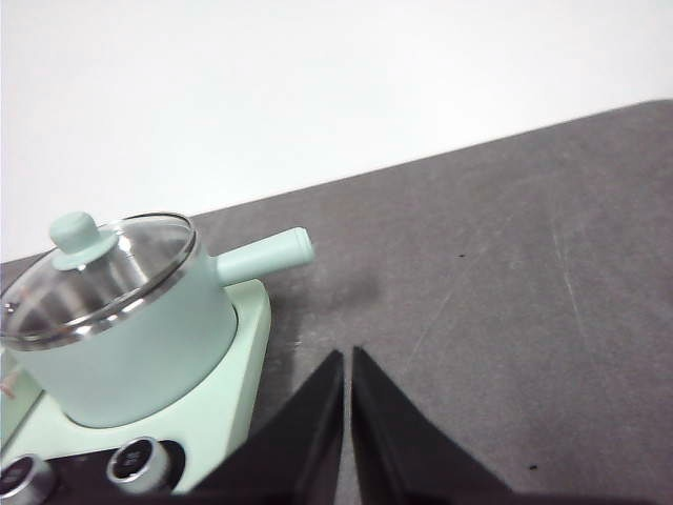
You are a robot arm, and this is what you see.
### From where the camera sits, does the point at [550, 481] lie nearer than the point at [28, 394]? Yes or no?
Yes

### From where the camera sits, does the point at [130, 287] lie nearer than the point at [456, 134]? Yes or no?
Yes

### From where the camera sits, does the point at [126, 361] lie nearer than the point at [36, 92]? Yes or no?
Yes

### Give the depth of the point at [75, 432] relative to the camera.
13.8 inches

### Say how far the point at [456, 134] is from the point at [130, 287].
21.3 inches

### Based on this photo, what's the distance between the point at [36, 92] and the point at [28, 394]?
20.2 inches

